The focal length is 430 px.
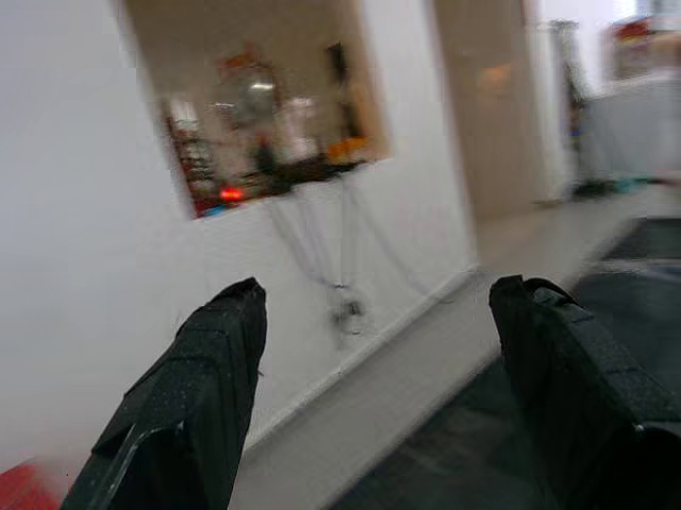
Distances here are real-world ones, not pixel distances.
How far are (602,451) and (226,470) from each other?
0.197ft

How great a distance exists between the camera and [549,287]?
3.53 inches

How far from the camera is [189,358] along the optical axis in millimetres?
69

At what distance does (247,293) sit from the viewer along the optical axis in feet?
0.32

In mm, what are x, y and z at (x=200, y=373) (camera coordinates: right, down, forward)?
(-21, 20, 66)

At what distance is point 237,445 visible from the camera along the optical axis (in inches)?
3.08

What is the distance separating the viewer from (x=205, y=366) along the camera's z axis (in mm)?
68

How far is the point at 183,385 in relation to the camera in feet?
0.21

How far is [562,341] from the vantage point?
0.07 meters

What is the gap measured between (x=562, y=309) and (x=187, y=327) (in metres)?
0.07

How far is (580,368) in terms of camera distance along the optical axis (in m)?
0.07

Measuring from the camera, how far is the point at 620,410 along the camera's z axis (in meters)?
0.06

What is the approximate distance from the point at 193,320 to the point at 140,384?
18 millimetres

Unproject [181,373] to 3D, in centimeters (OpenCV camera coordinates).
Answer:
(-2.4, 2.0, 6.6)

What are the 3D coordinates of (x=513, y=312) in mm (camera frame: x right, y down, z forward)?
(37, 14, 88)
